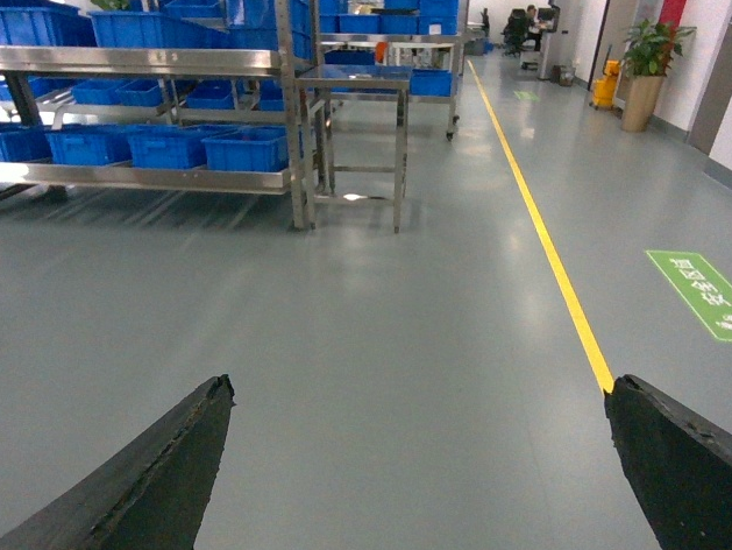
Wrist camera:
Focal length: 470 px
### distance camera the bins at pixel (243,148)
around 226.7 centimetres

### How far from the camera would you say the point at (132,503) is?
around 6.5 centimetres

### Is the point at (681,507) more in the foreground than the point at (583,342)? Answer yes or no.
yes

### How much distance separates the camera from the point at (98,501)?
around 6.5 centimetres

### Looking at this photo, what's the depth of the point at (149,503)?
around 6.9 centimetres

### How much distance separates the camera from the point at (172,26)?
around 216.0 centimetres

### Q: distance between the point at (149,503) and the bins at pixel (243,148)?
around 235.5 centimetres

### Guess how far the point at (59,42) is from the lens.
around 214.2 centimetres

